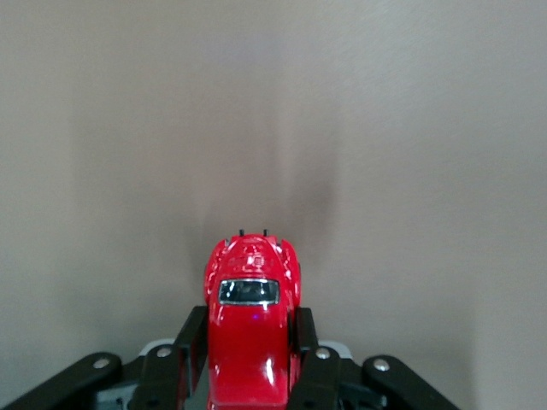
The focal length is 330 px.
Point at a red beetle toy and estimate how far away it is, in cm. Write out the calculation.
Pixel: (253, 329)
Edge pixels: (207, 321), (296, 319)
Size in the image = √((296 - 207)² + (321 - 319)²) = 89 px
Physical size ≈ 3.9 cm
Depth = focal length × physical size / size in the image = 330 × 3.9 / 89 = 14.5 cm
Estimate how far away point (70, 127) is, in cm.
17.4
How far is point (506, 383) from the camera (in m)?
0.186
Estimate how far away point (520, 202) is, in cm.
17.5
